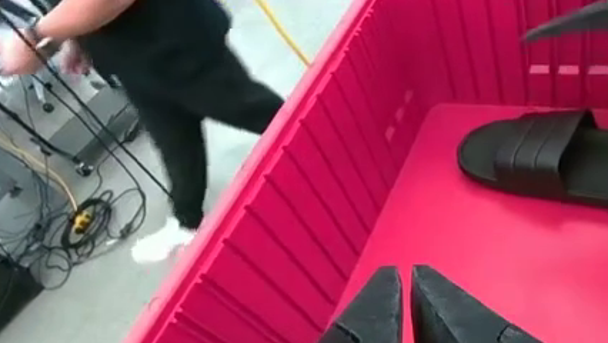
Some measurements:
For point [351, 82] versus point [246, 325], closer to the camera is point [246, 325].
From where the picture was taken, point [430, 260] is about 49 centimetres away.
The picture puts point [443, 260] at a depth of 48 centimetres.
